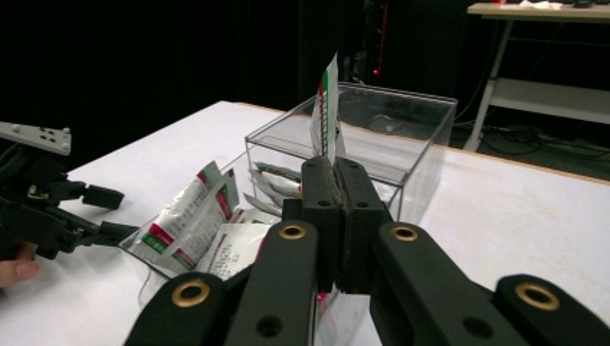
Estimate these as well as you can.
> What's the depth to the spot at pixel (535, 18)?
48.4 inches
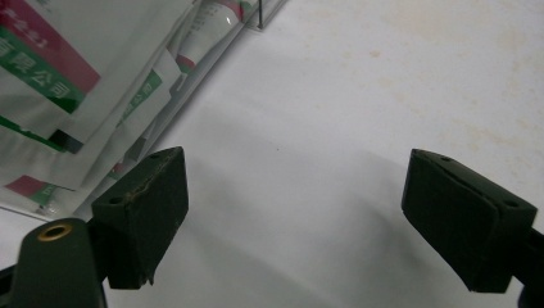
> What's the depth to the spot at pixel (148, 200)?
2.7 inches
